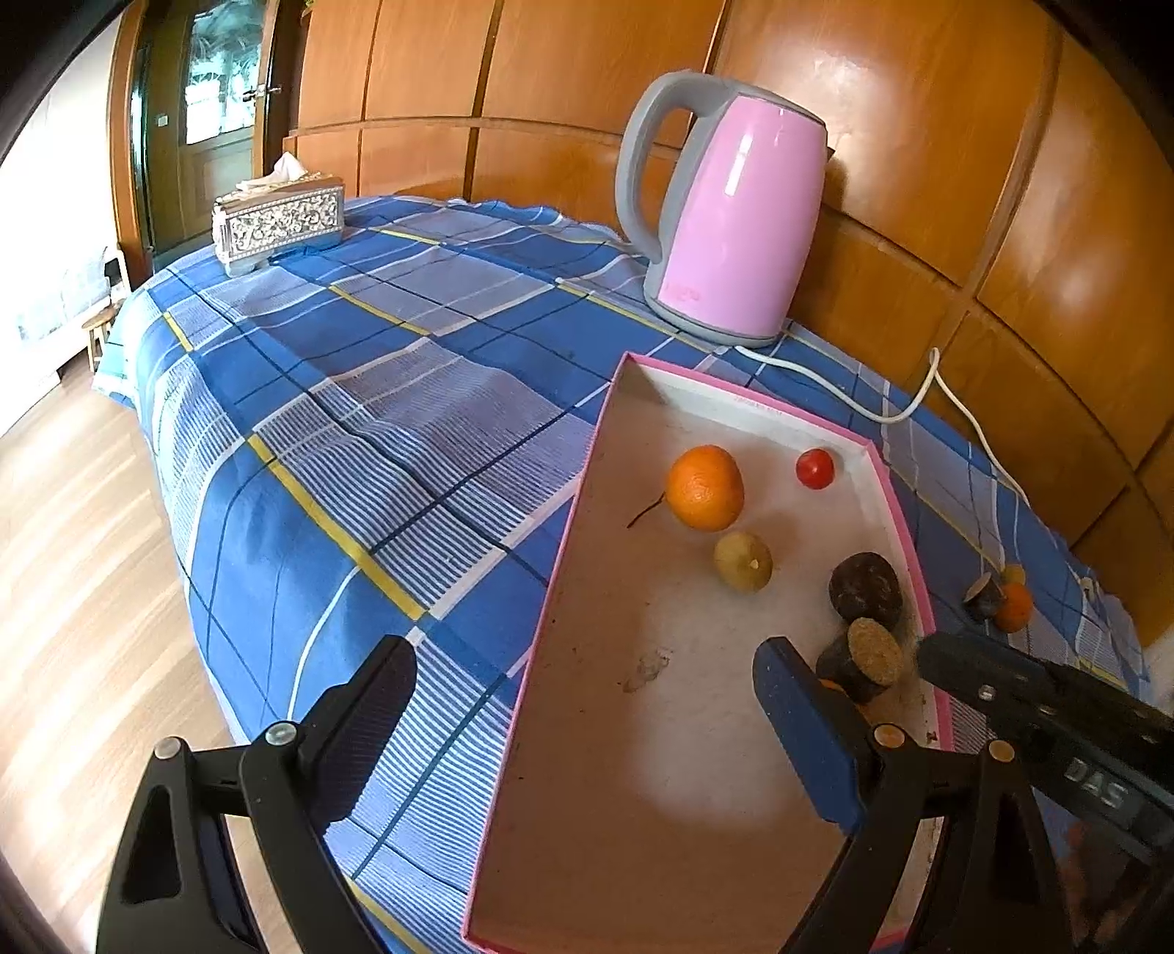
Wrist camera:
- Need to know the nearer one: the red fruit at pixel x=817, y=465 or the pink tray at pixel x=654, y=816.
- Closer: the pink tray
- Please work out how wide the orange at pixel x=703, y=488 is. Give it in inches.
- My estimate is 1.4 inches.
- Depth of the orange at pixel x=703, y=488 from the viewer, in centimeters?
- 19.6 centimeters from the camera.
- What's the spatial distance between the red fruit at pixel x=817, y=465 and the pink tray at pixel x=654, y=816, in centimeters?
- Approximately 21.5 centimeters.
